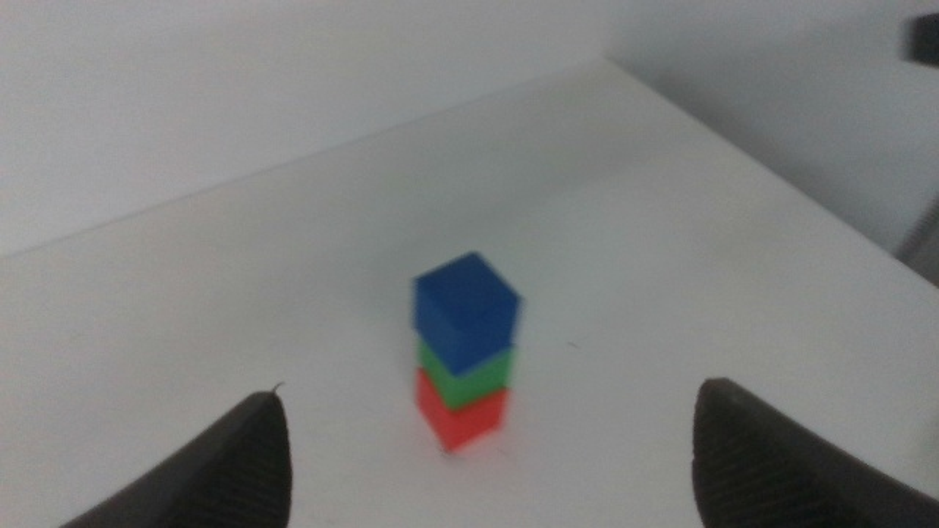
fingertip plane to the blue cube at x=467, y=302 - 0.265 m.
